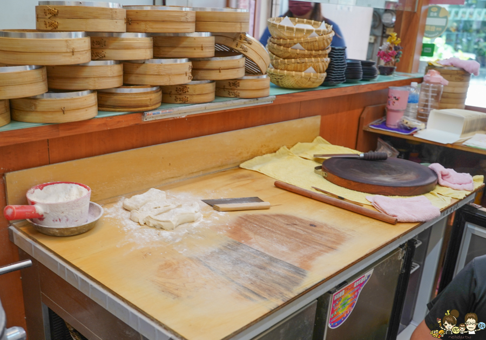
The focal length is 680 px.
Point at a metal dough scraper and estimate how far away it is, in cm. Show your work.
Position in the image: (237, 204)
Opposite edges: (201, 200), (269, 204)
Size in the image = sqrt((269 - 201)**2 + (204 - 200)**2) = 68 px
Actual size ~ 23.1 cm
Depth = focal length * actual size / size in the image = 680 * 23.1 / 68 = 231.0 cm
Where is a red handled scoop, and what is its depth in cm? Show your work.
Position in the image: (54, 205)
Opposite edges: (3, 212), (88, 200)
Size in the image = sqrt((88 - 3)**2 + (212 - 200)**2) = 86 px
Actual size ~ 25.2 cm
Depth = focal length * actual size / size in the image = 680 * 25.2 / 86 = 199.3 cm
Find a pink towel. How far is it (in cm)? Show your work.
Position in the image: (406, 208)
Opposite edges: (366, 198), (440, 213)
Size in the image = sqrt((440 - 366)**2 + (213 - 198)**2) = 76 px
Actual size ~ 25.7 cm
Depth = focal length * actual size / size in the image = 680 * 25.7 / 76 = 229.9 cm
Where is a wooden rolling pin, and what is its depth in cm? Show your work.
Position in the image: (337, 202)
Opposite edges: (275, 182), (396, 221)
Size in the image = sqrt((396 - 275)**2 + (221 - 182)**2) = 127 px
Actual size ~ 43.8 cm
Depth = focal length * actual size / size in the image = 680 * 43.8 / 127 = 234.5 cm
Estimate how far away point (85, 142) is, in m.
2.211
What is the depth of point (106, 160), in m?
2.251
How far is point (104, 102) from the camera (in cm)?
216.3
